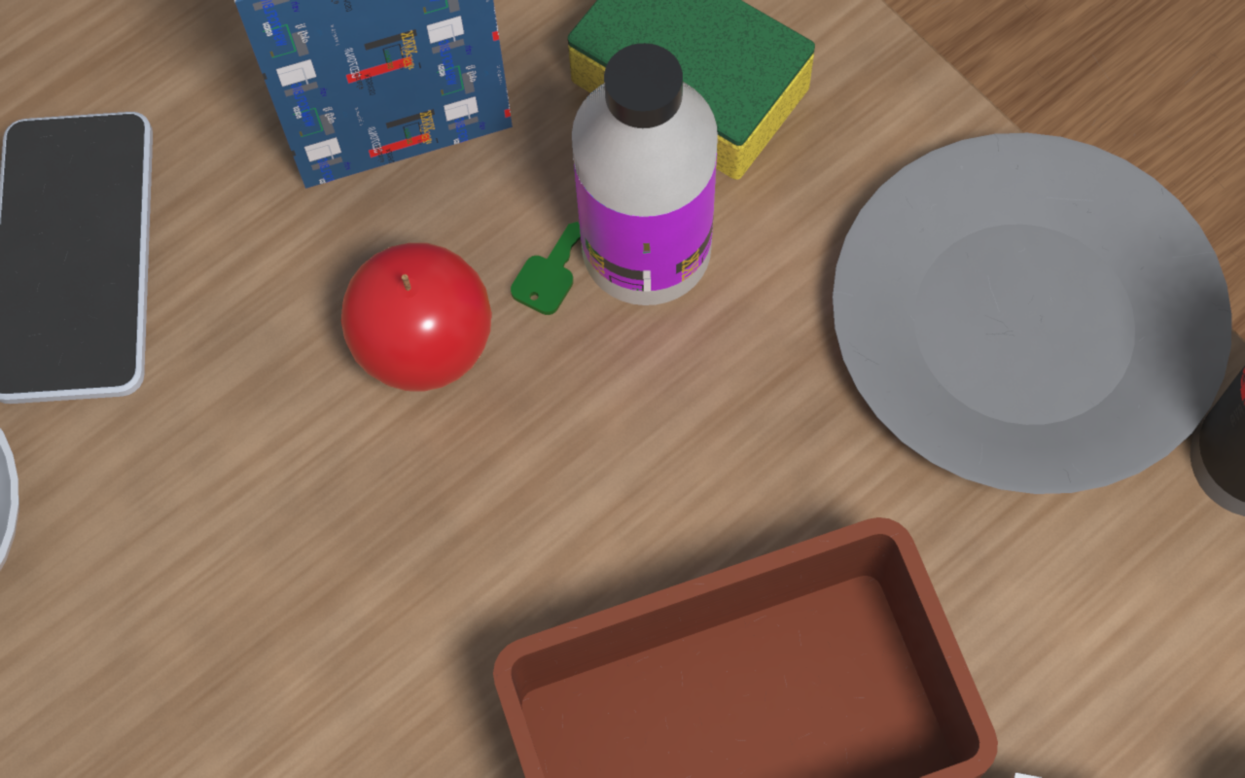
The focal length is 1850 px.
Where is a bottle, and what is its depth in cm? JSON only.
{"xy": [645, 178], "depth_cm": 72.7}
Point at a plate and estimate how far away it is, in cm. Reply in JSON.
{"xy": [1032, 313], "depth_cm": 81.7}
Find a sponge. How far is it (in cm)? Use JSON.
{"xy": [713, 58], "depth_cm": 83.0}
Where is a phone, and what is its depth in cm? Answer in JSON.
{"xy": [74, 256], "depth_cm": 83.3}
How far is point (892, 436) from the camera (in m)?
0.801
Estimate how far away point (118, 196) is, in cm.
84.4
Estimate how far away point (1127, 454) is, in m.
0.777
